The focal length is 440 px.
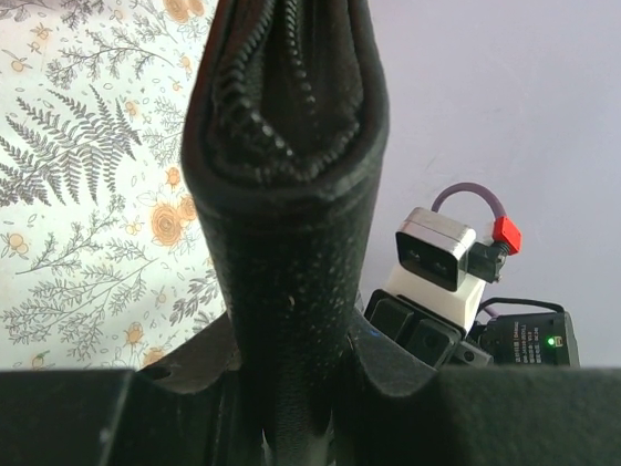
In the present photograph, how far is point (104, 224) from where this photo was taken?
389 millimetres

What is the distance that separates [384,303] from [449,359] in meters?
0.050

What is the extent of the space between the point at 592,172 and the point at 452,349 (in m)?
0.534

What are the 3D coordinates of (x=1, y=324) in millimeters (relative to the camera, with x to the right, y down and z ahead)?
(-222, 66, 304)

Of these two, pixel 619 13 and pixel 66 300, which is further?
pixel 619 13

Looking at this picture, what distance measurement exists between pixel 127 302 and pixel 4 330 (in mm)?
108

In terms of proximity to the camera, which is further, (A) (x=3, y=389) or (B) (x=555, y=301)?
(B) (x=555, y=301)

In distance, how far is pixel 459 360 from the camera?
0.254m

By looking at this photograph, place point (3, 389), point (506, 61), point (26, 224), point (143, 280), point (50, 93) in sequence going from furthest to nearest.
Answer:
point (506, 61)
point (143, 280)
point (50, 93)
point (26, 224)
point (3, 389)

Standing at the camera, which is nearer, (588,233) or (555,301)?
(588,233)

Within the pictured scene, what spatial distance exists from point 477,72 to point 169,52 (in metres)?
0.442

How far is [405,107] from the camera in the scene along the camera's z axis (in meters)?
0.712

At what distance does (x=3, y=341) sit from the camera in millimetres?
303

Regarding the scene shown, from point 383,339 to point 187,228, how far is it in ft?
1.370

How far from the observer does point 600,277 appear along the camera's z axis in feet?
2.217

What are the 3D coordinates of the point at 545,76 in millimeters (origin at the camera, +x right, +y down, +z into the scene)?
(333, -222, 620)

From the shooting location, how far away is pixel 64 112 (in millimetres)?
369

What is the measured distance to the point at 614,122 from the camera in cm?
60.4

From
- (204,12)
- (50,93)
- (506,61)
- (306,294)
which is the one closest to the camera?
(306,294)

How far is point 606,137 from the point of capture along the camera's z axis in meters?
0.614

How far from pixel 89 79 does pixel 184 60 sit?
0.144 metres

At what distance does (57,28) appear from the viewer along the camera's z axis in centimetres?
37.2

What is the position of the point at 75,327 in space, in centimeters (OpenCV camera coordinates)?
(-19.5, 7.8, 35.3)
